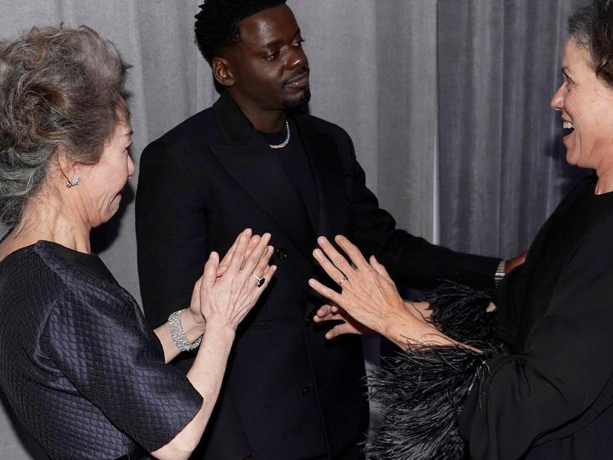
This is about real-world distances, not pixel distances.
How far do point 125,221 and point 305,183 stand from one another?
1.65 ft

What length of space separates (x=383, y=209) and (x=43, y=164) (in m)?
1.11

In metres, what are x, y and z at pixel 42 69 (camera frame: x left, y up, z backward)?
(0.44, 0.27, -1.37)

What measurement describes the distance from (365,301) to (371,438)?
33 centimetres

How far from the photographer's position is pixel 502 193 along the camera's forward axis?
2.67m

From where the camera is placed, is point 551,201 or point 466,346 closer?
point 466,346

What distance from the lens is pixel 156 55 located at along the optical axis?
2104mm

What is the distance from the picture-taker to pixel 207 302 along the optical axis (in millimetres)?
1467

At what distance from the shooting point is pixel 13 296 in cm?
130

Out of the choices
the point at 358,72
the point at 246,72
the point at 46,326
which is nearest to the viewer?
the point at 46,326

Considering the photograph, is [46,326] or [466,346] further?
[466,346]

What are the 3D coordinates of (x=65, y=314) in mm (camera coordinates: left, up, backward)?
(376, -132, -1262)

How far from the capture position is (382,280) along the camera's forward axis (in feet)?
5.43

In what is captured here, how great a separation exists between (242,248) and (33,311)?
0.39 m

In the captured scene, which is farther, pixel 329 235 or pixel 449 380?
pixel 329 235

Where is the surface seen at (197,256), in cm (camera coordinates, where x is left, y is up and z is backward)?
(24, -6, -175)

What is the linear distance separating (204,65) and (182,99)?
0.36 ft

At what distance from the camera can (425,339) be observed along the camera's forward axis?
1.56 meters

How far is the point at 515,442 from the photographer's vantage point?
1.35 metres

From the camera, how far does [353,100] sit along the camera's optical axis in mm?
2408

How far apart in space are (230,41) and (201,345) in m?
0.78

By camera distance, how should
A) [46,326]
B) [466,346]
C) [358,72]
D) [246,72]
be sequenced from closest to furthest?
1. [46,326]
2. [466,346]
3. [246,72]
4. [358,72]

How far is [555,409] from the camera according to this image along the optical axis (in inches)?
51.9
